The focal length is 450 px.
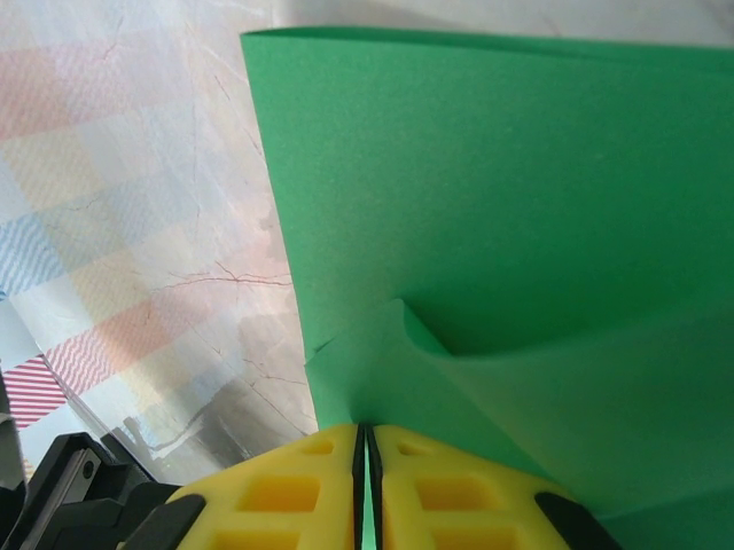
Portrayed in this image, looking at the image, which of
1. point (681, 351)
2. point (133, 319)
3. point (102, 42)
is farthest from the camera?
point (133, 319)

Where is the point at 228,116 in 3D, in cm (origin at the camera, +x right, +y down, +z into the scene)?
(-2.3, -2.7, 7.6)

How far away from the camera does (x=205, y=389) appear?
0.526ft

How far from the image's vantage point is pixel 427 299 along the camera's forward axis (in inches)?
2.53

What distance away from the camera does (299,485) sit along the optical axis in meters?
0.070

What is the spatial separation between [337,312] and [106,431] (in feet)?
1.679

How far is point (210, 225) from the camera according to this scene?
3.90 inches

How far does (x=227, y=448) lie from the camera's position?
179 millimetres

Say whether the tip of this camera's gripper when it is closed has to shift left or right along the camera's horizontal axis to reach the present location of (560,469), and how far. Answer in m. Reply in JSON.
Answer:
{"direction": "right", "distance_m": 0.026}

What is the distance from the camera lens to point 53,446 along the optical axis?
0.157m

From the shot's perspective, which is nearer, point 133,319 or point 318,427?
point 318,427

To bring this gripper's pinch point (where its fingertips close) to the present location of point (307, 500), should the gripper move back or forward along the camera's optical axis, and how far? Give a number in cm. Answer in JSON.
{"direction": "back", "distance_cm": 1.9}

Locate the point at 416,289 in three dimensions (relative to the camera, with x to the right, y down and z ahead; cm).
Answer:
(0.8, 0.2, 6.4)

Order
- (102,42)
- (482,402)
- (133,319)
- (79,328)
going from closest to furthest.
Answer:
(482,402)
(102,42)
(133,319)
(79,328)

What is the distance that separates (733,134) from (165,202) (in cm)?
10.7

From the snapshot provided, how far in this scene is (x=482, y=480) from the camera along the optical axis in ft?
0.220

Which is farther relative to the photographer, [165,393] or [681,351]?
[165,393]

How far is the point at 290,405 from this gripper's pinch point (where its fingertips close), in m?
0.031

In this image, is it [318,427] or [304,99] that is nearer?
[304,99]

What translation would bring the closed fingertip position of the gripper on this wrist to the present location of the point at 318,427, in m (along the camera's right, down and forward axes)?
(-0.012, 0.003, 0.020)

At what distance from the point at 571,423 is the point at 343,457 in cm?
3.6

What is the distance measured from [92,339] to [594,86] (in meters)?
0.299

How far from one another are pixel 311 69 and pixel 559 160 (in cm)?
3.3

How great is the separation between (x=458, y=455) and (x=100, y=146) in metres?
0.117

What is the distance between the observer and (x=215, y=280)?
0.365 ft

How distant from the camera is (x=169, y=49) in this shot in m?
0.079

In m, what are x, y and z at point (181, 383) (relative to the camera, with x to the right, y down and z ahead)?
(-0.071, 0.042, 0.178)
